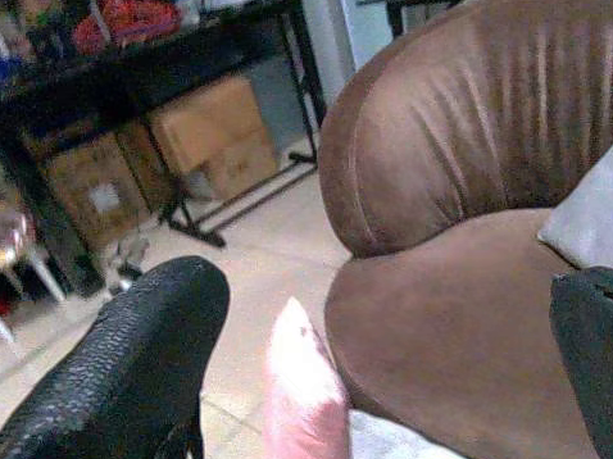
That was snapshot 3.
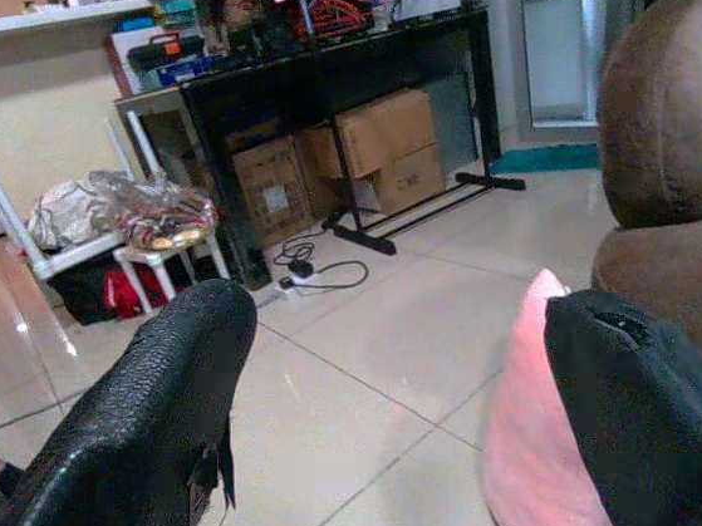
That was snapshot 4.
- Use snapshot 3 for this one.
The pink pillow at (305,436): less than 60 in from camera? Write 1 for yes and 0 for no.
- 1
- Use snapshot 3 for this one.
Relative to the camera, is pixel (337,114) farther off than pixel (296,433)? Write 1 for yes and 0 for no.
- 1
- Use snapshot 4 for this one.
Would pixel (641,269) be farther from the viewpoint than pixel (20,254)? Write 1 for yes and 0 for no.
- 0
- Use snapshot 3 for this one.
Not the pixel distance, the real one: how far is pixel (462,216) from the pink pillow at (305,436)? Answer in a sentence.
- The actual distance between pixel (462,216) and the pink pillow at (305,436) is close to 18.4 in.
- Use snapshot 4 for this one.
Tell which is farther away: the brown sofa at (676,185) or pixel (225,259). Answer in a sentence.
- Given the brown sofa at (676,185) and pixel (225,259), the farther one from the lens is pixel (225,259).
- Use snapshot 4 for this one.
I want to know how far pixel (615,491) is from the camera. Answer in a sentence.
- Along the camera's viewing axis, pixel (615,491) is 2.9 in out.
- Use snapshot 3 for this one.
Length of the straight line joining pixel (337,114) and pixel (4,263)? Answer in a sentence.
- Between pixel (337,114) and pixel (4,263), the distance is 47.9 in.
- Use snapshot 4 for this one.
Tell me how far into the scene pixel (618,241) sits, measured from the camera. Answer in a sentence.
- Measured from the camera, pixel (618,241) is 28.0 in away.
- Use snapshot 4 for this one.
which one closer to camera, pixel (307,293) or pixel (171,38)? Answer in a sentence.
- Pixel (307,293) and pixel (171,38) differ in depth, and the closer of them is pixel (307,293).
